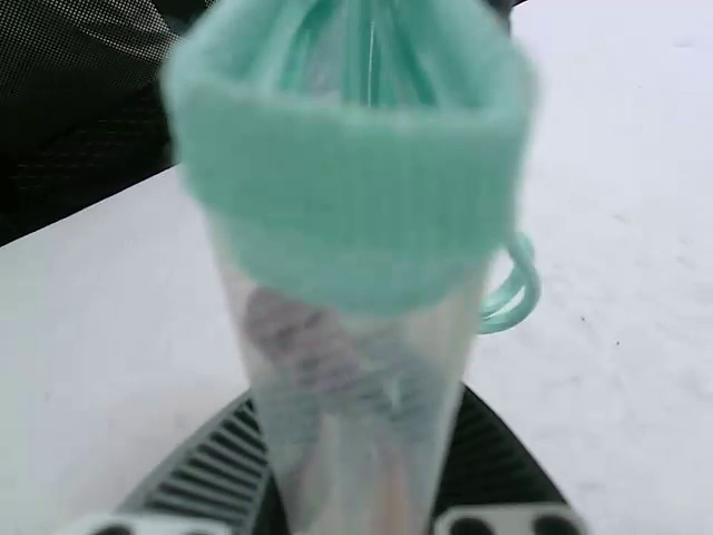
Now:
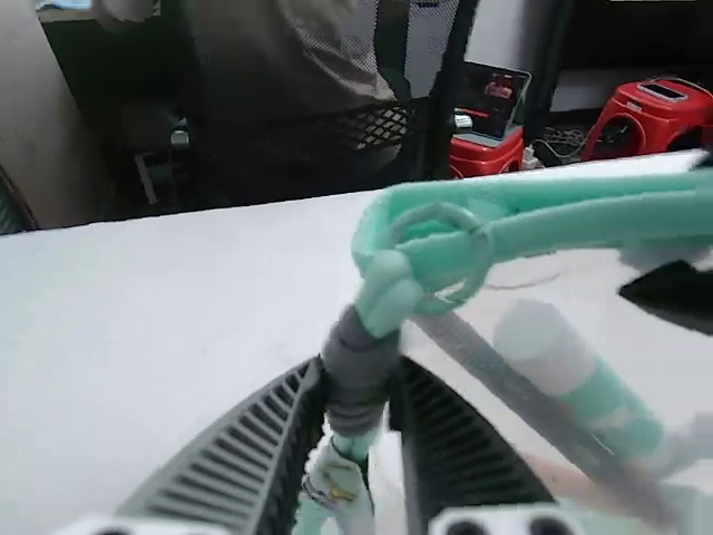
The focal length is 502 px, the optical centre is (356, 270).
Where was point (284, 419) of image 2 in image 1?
on the gripper
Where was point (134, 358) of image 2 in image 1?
out of view
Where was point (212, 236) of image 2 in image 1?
[25, 287]
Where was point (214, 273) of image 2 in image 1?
[37, 327]
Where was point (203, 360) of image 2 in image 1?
[46, 427]
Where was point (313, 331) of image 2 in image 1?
[163, 349]
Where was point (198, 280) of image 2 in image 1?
[20, 341]
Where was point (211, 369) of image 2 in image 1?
[57, 434]
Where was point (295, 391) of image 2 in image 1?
on the gripper
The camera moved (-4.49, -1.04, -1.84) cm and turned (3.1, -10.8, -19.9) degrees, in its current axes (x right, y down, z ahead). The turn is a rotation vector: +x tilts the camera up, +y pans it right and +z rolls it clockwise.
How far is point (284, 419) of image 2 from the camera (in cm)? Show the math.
Match in image 1: it moves with the camera, so can't triangulate
Depth by eye ≈ 10.4 cm
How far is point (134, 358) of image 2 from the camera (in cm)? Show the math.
Match in image 1: out of view, so can't triangulate
Depth by eye ≈ 35.7 cm
